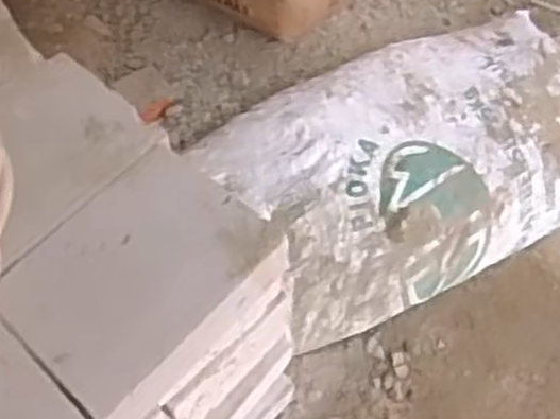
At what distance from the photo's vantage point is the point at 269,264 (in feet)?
3.042

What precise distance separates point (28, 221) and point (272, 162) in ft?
1.885

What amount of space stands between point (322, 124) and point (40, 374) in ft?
2.519

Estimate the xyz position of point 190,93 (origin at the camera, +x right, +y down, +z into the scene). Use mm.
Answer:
(-178, -230, 1659)

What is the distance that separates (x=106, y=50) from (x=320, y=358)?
32.25 inches

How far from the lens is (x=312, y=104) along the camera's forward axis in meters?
1.483

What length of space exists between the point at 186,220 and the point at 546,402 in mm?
738

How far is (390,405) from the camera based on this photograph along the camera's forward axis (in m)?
1.347

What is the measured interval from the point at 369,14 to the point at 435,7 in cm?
19.0

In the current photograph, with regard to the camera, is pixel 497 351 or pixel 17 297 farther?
pixel 497 351

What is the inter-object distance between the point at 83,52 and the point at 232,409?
3.090ft

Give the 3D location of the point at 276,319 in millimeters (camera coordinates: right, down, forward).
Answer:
(-5, 142, 1084)

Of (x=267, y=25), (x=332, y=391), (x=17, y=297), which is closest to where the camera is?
(x=17, y=297)

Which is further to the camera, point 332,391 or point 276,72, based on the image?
point 276,72

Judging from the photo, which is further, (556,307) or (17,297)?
(556,307)

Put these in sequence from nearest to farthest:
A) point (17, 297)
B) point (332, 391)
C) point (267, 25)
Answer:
point (17, 297)
point (332, 391)
point (267, 25)

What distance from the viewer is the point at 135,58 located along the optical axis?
1.744m

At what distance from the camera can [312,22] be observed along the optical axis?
1.662 metres

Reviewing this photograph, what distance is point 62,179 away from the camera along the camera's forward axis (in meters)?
0.964

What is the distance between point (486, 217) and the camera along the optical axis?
1401 mm

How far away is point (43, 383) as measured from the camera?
2.732 feet

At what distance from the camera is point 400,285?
135.3 centimetres

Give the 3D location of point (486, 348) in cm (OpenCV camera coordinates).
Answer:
(34.1, 23.0, 140.8)
